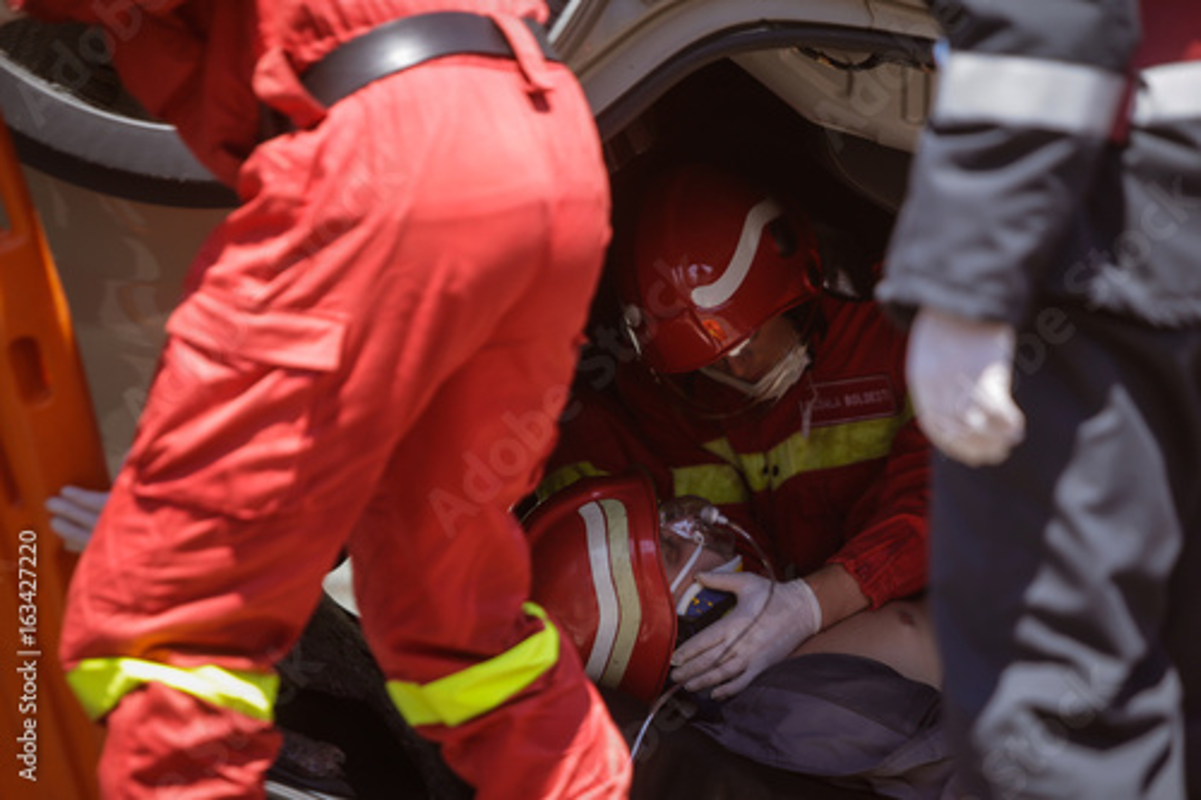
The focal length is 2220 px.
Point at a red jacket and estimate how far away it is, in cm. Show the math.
Pixel: (786, 452)
Opposite edges: (565, 419), (925, 476)
Apparent size = √((925 - 565)² + (476 - 419)²) = 364 px
Real size ≈ 51.7 cm
Depth = focal length × real size / apparent size = 2220 × 51.7 / 364 = 315.3 cm
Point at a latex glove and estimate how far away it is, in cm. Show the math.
Pixel: (964, 385)
Opposite edges: (940, 311), (990, 462)
Apparent size = √((990 - 940)² + (462 - 311)²) = 159 px
Real size ≈ 13.9 cm
Depth = focal length × real size / apparent size = 2220 × 13.9 / 159 = 194.1 cm
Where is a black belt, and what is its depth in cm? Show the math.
Pixel: (409, 51)
Opposite edges: (301, 75), (536, 22)
Apparent size = √((536 - 301)² + (75 - 22)²) = 241 px
Real size ≈ 22.7 cm
Depth = focal length × real size / apparent size = 2220 × 22.7 / 241 = 209.1 cm
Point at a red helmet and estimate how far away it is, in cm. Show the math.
Pixel: (613, 577)
Opposite edges: (580, 481), (642, 700)
Apparent size = √((642 - 580)² + (700 - 481)²) = 228 px
Real size ≈ 29.2 cm
Depth = focal length × real size / apparent size = 2220 × 29.2 / 228 = 284.3 cm
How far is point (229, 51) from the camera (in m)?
2.139
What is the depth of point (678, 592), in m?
2.954
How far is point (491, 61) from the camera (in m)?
2.126
